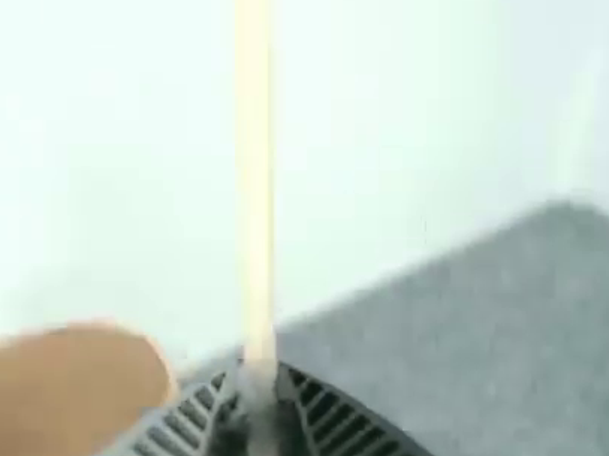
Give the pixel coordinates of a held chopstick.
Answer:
(255, 130)

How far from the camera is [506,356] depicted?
0.501 metres

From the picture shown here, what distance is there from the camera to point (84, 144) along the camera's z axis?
36.6cm

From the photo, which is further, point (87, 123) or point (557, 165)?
point (557, 165)

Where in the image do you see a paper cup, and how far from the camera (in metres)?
(38, 411), 0.225 metres

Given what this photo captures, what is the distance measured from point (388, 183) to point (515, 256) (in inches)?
6.28

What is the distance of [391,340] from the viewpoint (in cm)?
51.3

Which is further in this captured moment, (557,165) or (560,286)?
(557,165)

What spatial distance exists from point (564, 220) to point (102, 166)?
0.451 meters

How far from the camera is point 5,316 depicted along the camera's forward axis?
0.385 metres

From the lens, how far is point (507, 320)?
53.3 cm

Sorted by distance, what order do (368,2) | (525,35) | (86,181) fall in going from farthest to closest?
1. (525,35)
2. (368,2)
3. (86,181)

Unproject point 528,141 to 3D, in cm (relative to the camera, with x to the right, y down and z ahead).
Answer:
(19.8, -7.6, 60.0)

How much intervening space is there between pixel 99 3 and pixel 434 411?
32.5cm

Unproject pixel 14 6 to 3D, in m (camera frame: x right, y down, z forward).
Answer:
(-0.133, -0.101, 0.317)

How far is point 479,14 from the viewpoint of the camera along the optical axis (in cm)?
49.5

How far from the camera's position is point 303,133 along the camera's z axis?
451 mm

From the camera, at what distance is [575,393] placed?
18.59 inches

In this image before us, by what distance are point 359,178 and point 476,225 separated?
0.523ft
